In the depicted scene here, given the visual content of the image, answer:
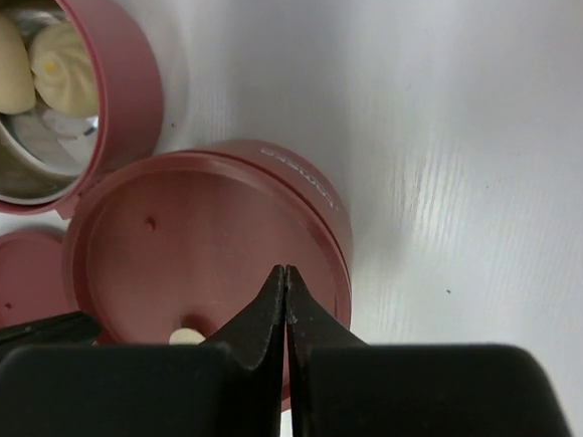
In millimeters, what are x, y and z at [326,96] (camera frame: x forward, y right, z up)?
(250, 22, 77)

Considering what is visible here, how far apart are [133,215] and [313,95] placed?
0.135 meters

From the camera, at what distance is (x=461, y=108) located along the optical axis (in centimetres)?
23.8

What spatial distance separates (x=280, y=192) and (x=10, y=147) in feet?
0.794

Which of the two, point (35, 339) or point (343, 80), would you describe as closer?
point (35, 339)

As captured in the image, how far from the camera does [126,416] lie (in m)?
0.030

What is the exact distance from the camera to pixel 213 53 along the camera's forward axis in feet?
0.837

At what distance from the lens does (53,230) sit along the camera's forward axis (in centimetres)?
31.7

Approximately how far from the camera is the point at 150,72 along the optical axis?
253mm

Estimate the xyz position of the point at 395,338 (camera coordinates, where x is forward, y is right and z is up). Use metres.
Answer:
(0.289, 0.077, -0.088)

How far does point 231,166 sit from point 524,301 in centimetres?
22.4

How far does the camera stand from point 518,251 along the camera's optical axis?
256mm

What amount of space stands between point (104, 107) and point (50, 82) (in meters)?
0.057

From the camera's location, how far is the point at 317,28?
9.45 inches

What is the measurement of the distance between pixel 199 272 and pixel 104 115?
103 millimetres

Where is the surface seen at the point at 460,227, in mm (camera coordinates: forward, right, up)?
(258, 111, -6)

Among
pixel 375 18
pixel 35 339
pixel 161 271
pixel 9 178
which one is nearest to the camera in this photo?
pixel 35 339

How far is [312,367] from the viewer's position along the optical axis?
0.129 feet

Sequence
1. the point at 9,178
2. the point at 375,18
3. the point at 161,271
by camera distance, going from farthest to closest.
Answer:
1. the point at 9,178
2. the point at 375,18
3. the point at 161,271

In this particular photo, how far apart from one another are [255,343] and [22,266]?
1.095ft

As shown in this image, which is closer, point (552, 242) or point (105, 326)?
point (105, 326)

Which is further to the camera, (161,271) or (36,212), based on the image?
(36,212)

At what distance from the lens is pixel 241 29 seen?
0.248m
